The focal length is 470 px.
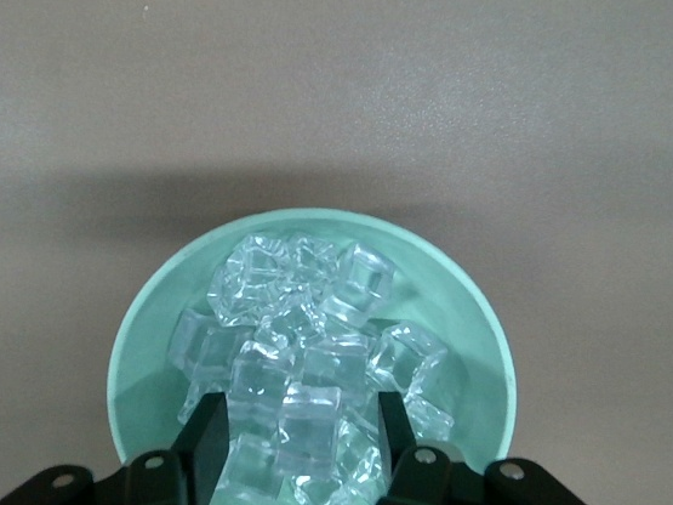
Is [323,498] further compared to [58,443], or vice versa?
[58,443]

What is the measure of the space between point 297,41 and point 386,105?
4.2 cm

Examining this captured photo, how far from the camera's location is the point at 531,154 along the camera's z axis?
190 millimetres

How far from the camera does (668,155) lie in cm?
19.1

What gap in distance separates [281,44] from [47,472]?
0.518ft

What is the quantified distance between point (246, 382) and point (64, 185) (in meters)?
0.111

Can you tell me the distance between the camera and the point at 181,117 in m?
0.187

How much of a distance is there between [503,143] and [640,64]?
2.39 inches

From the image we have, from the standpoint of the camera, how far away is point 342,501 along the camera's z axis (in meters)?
0.187

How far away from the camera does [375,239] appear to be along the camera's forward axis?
0.546 ft

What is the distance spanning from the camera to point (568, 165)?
191 millimetres

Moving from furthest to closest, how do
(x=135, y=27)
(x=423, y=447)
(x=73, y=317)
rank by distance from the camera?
(x=73, y=317)
(x=135, y=27)
(x=423, y=447)

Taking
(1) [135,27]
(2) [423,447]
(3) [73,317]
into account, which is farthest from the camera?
(3) [73,317]

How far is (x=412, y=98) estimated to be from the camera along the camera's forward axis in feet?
0.609

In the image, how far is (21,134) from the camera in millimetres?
188

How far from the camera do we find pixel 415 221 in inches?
7.72

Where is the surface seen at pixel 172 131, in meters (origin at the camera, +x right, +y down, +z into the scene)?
(-0.066, -0.049, 0.188)

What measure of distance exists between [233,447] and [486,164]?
0.153m

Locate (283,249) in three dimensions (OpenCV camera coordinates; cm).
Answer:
(-2.0, -0.1, 17.6)

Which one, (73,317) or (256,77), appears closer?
(256,77)

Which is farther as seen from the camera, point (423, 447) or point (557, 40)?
point (557, 40)

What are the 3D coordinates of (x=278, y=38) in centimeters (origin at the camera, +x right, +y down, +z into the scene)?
(-2.3, -8.4, 18.1)

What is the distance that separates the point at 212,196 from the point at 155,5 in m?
0.076
